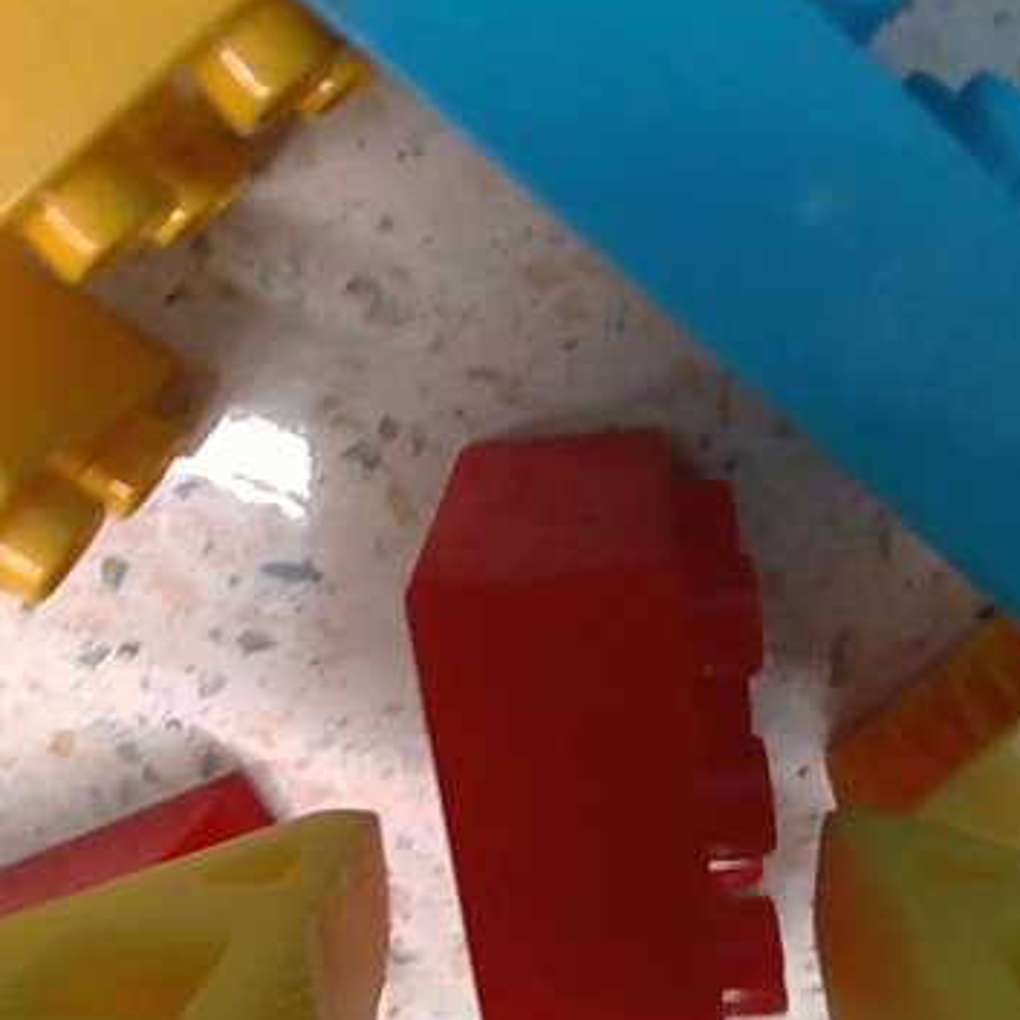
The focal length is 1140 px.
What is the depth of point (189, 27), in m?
0.065
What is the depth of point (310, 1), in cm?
6.4
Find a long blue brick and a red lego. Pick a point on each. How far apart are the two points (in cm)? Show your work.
Long blue brick: pixel (781, 174), depth ≈ 6.7 cm
Red lego: pixel (579, 752), depth ≈ 8.0 cm
Gap in the image plane ≈ 4.0 cm
Depth gap = 8.0 − 6.7 = 1.3 cm
Straight-line distance = √(gap in the image plane² + depth gap²) = √(4.0² + 1.3²) = 4.2 cm
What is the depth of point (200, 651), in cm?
11.4
